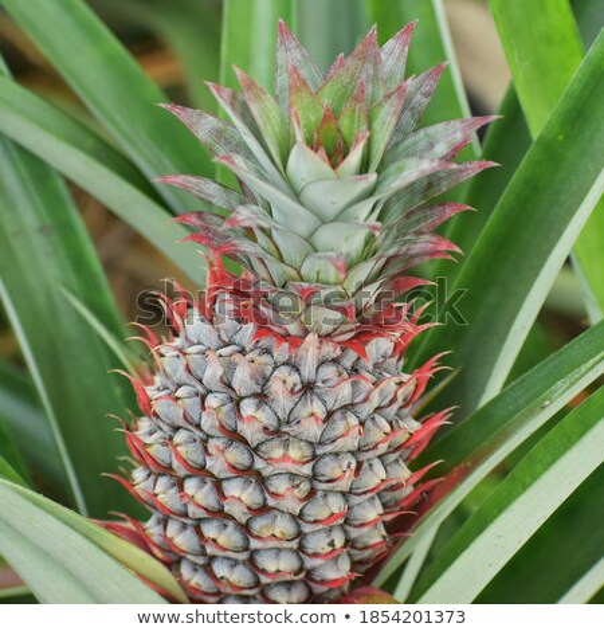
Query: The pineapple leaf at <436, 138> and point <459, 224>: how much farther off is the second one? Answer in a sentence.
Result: It's 0.129 m deeper.
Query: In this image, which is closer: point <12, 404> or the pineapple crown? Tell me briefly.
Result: The pineapple crown, it seems.
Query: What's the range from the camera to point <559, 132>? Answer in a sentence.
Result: That's 0.524 m.
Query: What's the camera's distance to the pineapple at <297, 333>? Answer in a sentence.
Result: That's 0.491 m.
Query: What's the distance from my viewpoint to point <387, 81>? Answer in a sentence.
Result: It's 0.485 m away.
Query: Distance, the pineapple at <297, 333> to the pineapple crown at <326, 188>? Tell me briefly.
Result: Best guess: 0.064 m.
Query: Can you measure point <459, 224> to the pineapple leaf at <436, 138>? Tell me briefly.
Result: Estimated: 0.133 m.
